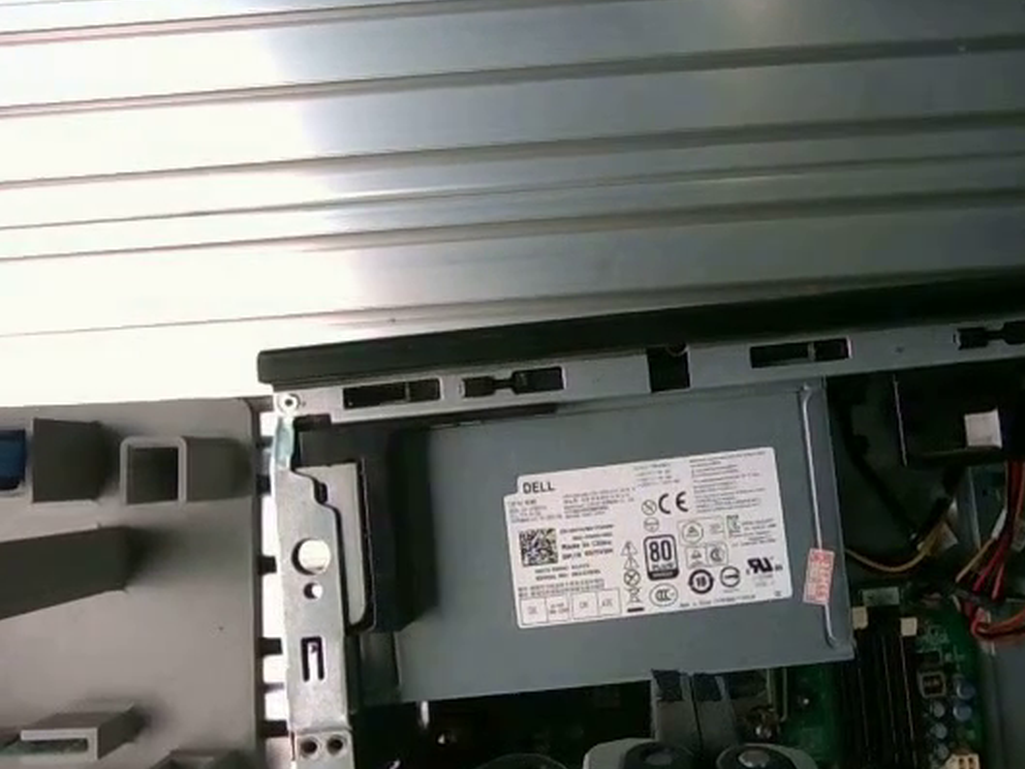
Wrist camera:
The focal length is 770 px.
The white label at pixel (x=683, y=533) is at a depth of 0.215 metres.
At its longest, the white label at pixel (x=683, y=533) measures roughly 0.076 metres.
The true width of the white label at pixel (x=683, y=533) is 0.041 metres.
